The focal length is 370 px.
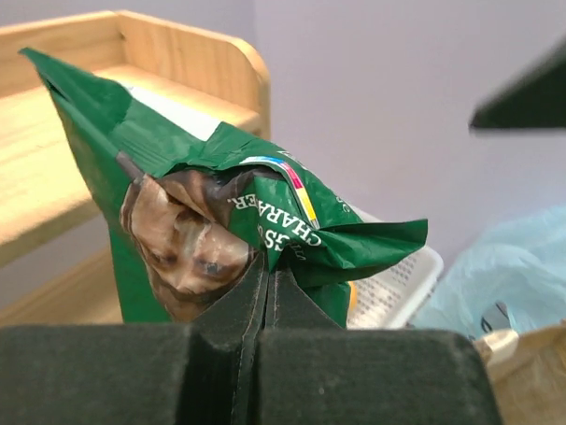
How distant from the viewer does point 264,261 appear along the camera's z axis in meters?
0.130

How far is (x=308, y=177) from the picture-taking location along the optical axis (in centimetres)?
14.3

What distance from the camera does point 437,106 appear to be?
57.1cm

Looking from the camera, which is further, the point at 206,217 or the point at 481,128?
the point at 481,128

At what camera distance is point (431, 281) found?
0.592 m

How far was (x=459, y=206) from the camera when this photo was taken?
0.637 meters

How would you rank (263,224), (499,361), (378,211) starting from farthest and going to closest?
(378,211), (499,361), (263,224)

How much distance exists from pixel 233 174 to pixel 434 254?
58.7 cm

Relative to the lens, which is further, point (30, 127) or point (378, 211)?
point (378, 211)

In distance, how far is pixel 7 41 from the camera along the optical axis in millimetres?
316

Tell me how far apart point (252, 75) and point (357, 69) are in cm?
36.8

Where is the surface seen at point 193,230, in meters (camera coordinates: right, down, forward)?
(-0.034, 0.007, 0.142)

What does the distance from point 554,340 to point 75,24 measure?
0.549 metres

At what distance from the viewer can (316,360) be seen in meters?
0.032

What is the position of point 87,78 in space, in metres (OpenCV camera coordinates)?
(-0.081, -0.055, 0.152)

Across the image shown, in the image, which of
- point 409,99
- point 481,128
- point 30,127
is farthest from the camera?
point 409,99

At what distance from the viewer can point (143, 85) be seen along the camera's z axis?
364 millimetres

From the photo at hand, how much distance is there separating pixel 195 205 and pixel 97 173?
1.98 inches

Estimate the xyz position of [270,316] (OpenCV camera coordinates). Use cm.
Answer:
(-0.3, 2.4, 8.6)

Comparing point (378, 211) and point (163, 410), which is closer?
point (163, 410)

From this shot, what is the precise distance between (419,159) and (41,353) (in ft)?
2.177

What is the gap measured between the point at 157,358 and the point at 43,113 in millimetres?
349

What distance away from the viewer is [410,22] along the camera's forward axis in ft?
1.746
